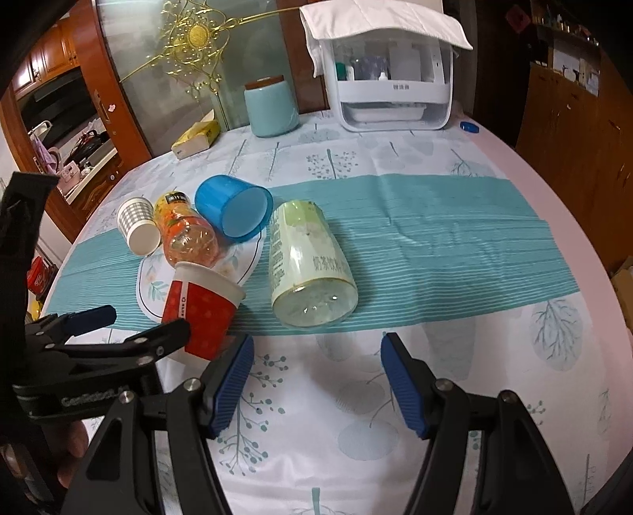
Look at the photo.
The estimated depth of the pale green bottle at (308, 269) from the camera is sixteen centimetres.
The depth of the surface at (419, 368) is nine centimetres.
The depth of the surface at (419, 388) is eight centimetres.
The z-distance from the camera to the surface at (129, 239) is twenty-six centimetres.
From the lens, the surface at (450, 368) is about sixteen centimetres away.
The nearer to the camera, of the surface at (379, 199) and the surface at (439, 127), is the surface at (379, 199).
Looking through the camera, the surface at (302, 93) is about fifty-four centimetres away.
